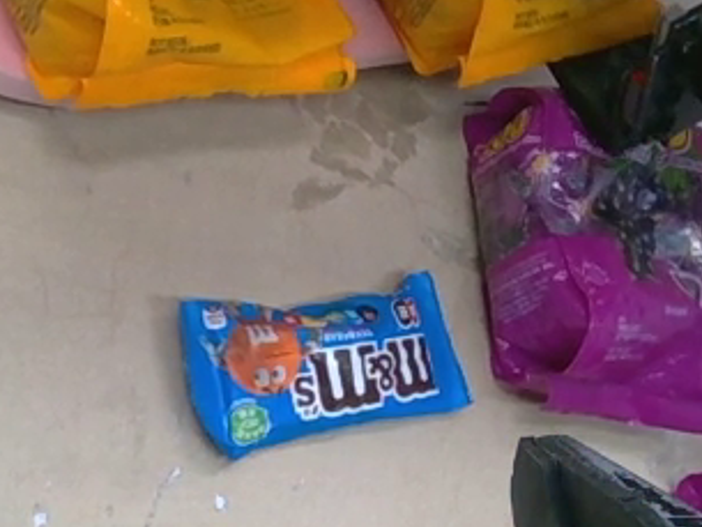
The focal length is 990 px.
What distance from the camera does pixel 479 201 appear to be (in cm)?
49.5

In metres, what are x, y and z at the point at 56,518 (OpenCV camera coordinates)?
(-0.102, 0.088, 0.333)

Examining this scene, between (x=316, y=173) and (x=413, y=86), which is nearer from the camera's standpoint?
(x=316, y=173)

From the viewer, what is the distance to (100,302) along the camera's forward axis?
37.2 centimetres

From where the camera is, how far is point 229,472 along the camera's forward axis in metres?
0.38

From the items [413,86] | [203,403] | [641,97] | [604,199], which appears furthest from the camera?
[413,86]

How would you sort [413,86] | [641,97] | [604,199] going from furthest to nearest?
[413,86] → [604,199] → [641,97]

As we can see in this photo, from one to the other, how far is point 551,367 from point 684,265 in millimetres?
88

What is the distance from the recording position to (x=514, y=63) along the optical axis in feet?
1.50

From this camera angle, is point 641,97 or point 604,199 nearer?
point 641,97

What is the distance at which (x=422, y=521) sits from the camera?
42.5cm

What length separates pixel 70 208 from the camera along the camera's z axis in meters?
0.38

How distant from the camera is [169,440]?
0.37 metres

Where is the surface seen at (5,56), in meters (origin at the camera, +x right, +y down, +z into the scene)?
(-0.127, -0.076, 0.355)

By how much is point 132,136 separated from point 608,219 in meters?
0.23

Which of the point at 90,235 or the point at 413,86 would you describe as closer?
the point at 90,235

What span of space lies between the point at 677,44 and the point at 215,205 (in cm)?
20.1

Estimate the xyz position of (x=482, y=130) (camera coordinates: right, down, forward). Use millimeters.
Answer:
(66, -68, 518)

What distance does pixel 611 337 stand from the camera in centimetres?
44.4

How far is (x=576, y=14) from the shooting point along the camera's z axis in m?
0.45

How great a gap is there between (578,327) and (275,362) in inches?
5.60

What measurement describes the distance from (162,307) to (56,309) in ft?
0.14

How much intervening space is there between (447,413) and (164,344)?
143mm
